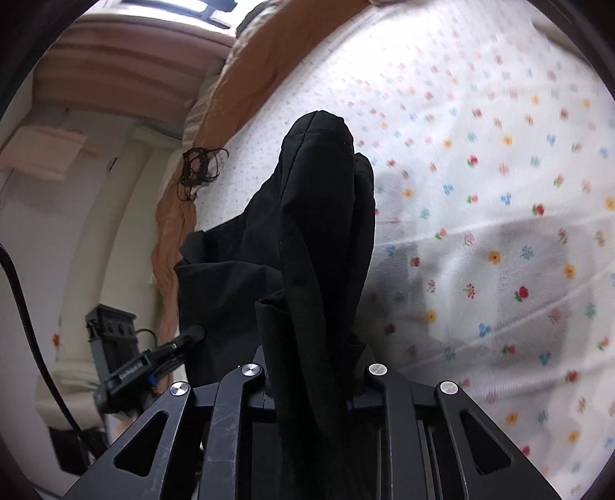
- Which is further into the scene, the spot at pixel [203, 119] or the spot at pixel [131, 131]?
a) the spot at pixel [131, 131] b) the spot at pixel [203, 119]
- a
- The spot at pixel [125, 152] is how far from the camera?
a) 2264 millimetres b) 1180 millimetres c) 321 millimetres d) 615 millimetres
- b
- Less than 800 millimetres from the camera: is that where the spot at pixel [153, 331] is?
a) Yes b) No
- b
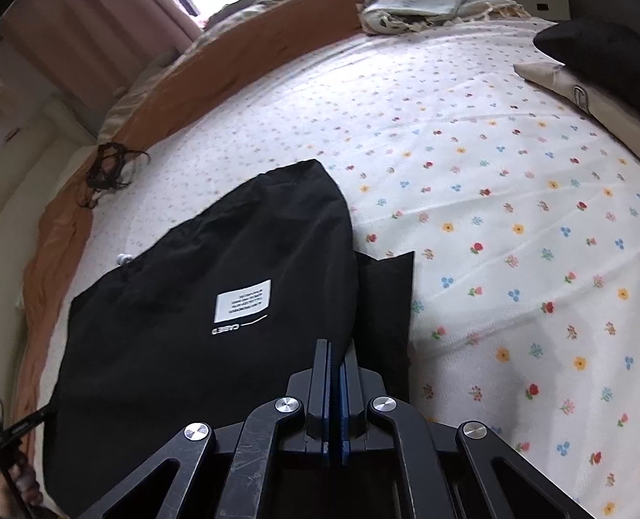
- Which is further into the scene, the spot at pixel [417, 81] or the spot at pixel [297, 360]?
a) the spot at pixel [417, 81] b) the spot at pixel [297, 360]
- a
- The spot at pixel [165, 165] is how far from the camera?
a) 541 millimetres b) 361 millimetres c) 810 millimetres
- a
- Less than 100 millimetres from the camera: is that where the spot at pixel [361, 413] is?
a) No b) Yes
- b
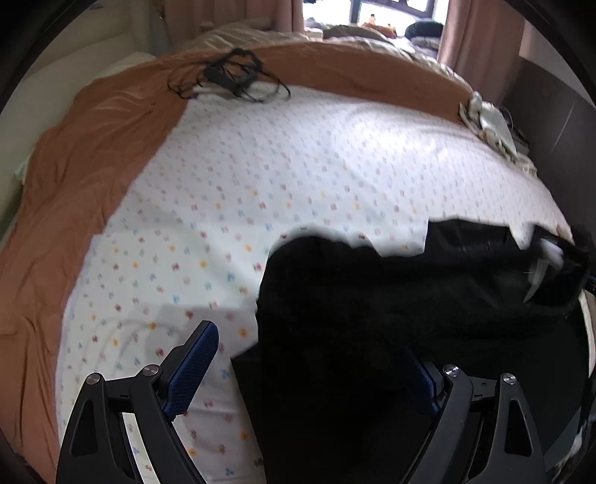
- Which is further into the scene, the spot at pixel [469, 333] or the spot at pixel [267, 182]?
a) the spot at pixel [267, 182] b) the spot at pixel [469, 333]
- a
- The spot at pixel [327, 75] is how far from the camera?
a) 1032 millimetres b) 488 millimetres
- b
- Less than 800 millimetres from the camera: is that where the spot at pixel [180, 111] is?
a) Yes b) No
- a
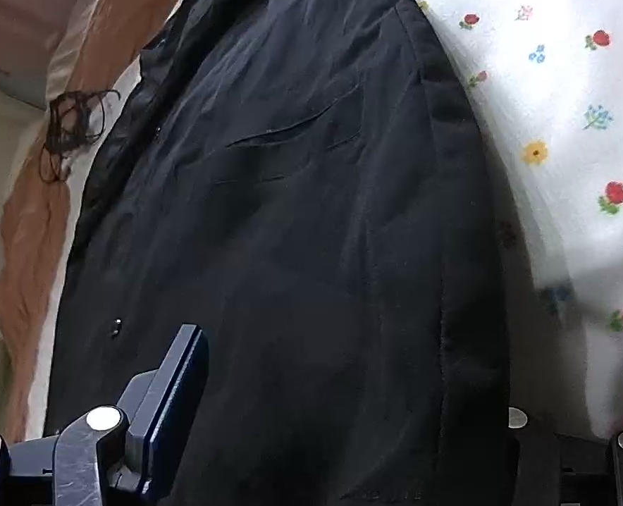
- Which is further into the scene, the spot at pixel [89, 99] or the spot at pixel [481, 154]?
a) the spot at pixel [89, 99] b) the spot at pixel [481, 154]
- a
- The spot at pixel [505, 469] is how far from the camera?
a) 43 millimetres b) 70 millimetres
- b
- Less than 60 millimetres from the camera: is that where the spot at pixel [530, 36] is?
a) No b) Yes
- a
